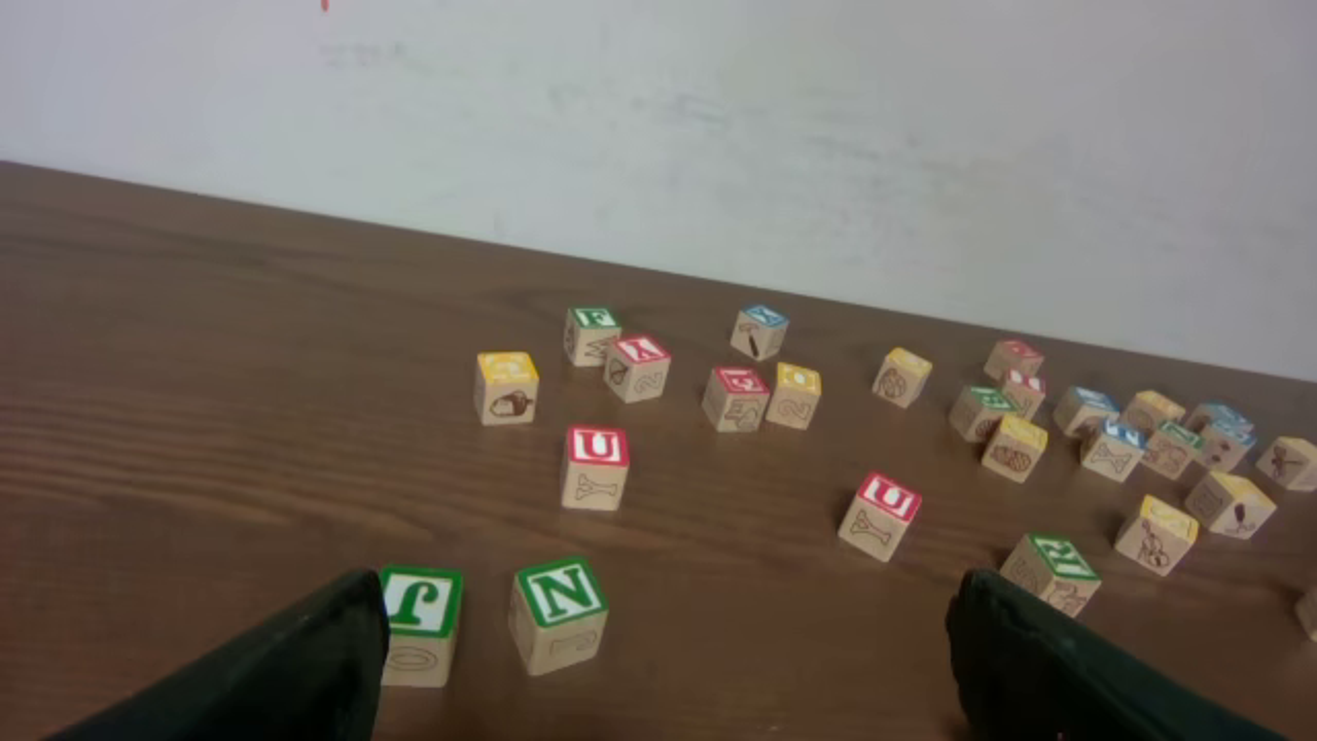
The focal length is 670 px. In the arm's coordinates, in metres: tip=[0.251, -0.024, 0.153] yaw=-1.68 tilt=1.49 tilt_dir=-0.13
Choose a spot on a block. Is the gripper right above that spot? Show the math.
Block: pixel (560, 606)
Where the gripper would land: below the image
Offset right in the image ≈ -0.008 m
Offset up in the image ≈ 0.108 m
Image right, in the arm's axes = (cos(yaw), sin(yaw)) = (cos(-1.68), sin(-1.68)) = (-0.109, -0.994)
Image up, in the arm's axes = (-sin(yaw), cos(yaw)) = (0.994, -0.109)
Move = offset right × image right + offset up × image up = -0.008 × (-0.109, -0.994) + 0.108 × (0.994, -0.109) = (0.108, -0.004) m
Target = tip + move = (0.251, -0.024) + (0.108, -0.004) = (0.359, -0.028) m
Length of the move = √(0.108² + (-0.004)²) = 0.108 m
Lined up (within 0.02 m)? 0.108 ≥ 0.02, so no
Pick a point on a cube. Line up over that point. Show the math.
Cube: pixel (1044, 567)
Where the gripper would land: below the image
Offset right in the image ≈ 0.231 m
Offset up in the image ≈ 0.174 m
Image right, in the arm's axes = (cos(yaw), sin(yaw)) = (cos(-1.68), sin(-1.68)) = (-0.109, -0.994)
Image up, in the arm's axes = (-sin(yaw), cos(yaw)) = (0.994, -0.109)
Move = offset right × image right + offset up × image up = 0.231 × (-0.109, -0.994) + 0.174 × (0.994, -0.109) = (0.148, -0.249) m
Target = tip + move = (0.251, -0.024) + (0.148, -0.249) = (0.399, -0.273) m
Length of the move = √(0.148² + (-0.249)²) = 0.290 m
Lined up already (within 0.02 m)? 0.290 ≥ 0.02, so no
